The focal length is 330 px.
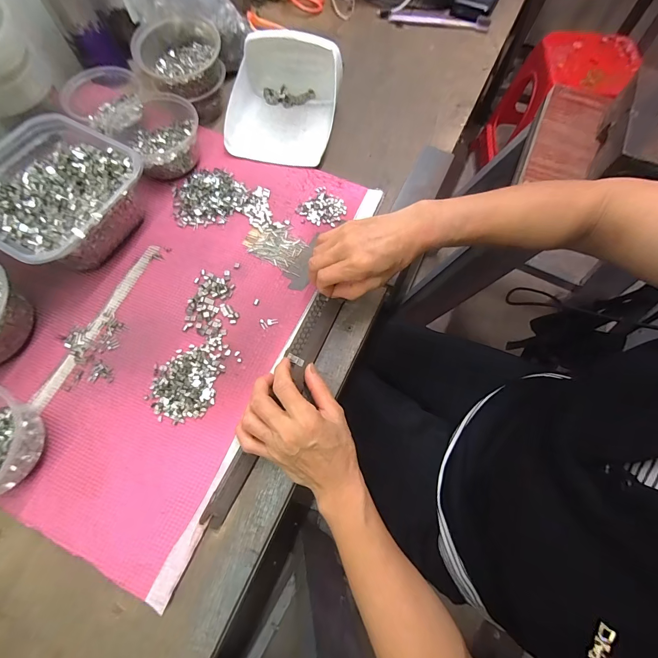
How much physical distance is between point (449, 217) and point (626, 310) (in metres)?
0.477

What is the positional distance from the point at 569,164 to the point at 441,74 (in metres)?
0.261

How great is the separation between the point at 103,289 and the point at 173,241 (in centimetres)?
10.4

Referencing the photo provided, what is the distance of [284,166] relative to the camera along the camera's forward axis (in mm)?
480

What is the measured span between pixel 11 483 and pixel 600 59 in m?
1.587

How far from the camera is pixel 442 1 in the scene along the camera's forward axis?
2.017ft

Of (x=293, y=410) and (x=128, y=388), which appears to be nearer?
(x=293, y=410)

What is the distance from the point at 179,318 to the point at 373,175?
0.336 meters

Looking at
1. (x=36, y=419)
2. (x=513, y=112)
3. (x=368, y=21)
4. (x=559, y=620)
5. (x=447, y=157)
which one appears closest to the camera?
(x=559, y=620)

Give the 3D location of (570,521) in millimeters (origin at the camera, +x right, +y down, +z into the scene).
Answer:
(171, 137, 235)

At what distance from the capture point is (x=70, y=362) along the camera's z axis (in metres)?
0.375

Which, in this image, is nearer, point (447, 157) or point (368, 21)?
point (447, 157)

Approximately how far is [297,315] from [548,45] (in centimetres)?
121.4

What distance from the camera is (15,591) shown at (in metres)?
0.308

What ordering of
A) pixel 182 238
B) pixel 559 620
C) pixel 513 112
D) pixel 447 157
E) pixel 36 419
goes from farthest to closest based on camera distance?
1. pixel 513 112
2. pixel 447 157
3. pixel 182 238
4. pixel 36 419
5. pixel 559 620

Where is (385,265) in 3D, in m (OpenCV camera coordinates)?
(0.057, -0.065, 0.332)

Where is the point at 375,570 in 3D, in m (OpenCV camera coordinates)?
(0.042, 0.216, 0.296)

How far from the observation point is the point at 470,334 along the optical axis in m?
1.193

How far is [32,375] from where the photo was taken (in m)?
0.367

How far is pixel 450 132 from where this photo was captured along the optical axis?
51.6 cm

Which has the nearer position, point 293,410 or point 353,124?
point 293,410

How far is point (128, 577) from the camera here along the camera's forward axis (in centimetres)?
30.4

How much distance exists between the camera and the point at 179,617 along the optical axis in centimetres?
30.5
